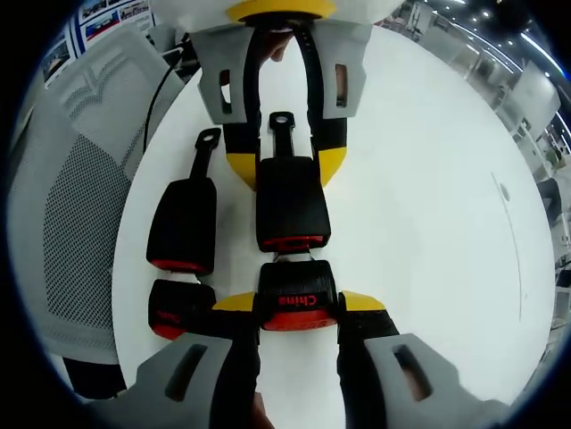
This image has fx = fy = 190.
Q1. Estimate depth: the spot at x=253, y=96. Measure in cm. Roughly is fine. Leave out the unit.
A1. 9

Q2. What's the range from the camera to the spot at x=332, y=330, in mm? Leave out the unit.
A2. 121

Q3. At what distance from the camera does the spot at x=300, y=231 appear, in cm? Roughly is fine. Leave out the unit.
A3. 12

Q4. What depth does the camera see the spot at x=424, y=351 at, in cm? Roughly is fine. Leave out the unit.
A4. 4

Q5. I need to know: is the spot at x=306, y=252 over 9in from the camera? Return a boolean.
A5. false

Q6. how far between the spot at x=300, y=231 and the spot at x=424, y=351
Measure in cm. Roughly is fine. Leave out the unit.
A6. 10

